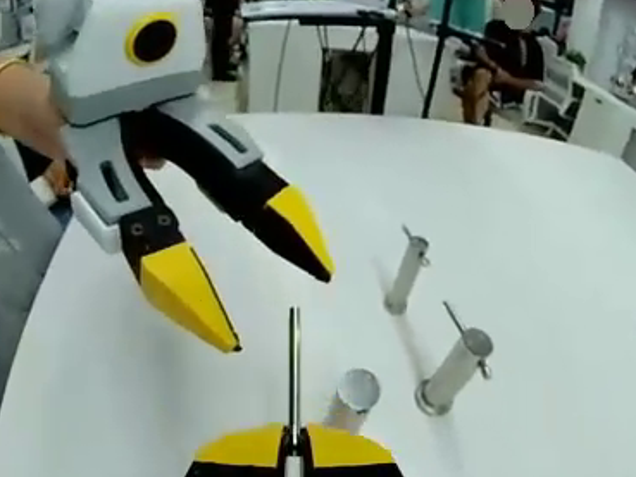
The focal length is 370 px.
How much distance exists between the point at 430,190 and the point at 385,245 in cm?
12.8

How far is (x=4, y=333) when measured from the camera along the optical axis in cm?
21.0

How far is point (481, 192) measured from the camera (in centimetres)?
43.0

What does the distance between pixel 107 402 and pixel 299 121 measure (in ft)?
1.515

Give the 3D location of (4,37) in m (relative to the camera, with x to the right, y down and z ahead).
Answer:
(-3.004, -2.132, 2.186)

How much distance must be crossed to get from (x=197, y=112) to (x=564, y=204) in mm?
508

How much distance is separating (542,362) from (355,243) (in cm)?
19.1

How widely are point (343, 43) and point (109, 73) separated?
6.402 ft

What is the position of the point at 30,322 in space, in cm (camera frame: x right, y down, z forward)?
(-21.8, 6.2, 21.0)

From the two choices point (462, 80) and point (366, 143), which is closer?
point (366, 143)

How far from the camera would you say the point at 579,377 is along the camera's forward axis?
227 millimetres

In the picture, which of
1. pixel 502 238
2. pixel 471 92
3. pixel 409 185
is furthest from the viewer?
pixel 471 92

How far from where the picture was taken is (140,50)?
13.3 cm

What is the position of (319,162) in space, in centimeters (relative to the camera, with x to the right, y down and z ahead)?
(0.3, -9.1, 43.3)

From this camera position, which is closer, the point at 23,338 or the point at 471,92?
the point at 23,338

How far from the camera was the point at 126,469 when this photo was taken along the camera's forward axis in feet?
0.493

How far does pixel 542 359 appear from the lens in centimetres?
24.0

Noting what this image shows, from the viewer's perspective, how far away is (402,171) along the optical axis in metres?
0.442

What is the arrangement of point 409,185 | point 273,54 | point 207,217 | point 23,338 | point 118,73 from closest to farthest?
1. point 118,73
2. point 23,338
3. point 207,217
4. point 409,185
5. point 273,54

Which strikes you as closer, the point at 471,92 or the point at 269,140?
the point at 269,140

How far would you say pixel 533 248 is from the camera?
352mm

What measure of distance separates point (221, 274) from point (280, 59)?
1.868 meters

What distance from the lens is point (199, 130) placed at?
0.177 m
